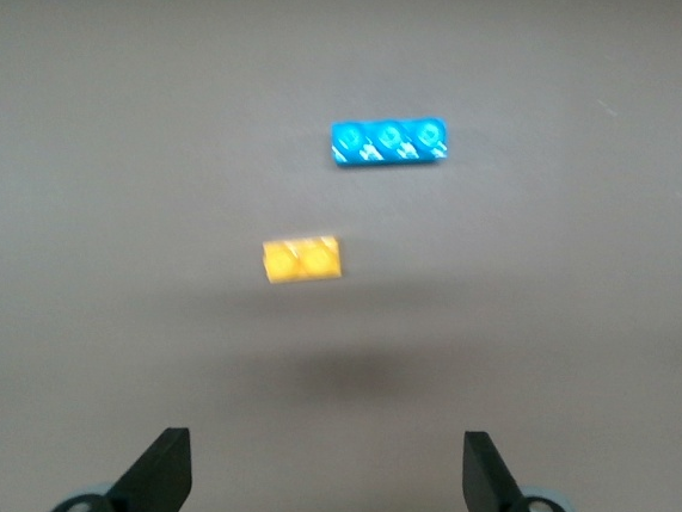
<question>Give a pixel on a yellow block, and its distance along the optical axis in mm.</question>
<answer>(302,260), 405 mm</answer>
<question>Where along the depth axis is the point at (634,242), counting from the camera? Tell me briefly.</question>
<answer>Around 423 mm.</answer>
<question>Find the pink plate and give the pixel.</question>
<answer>I can't answer that: there isn't a pink plate in the photo.</answer>
<question>The point at (293,292) and the point at (204,86): distance? Tell me briefly.</question>
<answer>Roughly 206 mm.</answer>
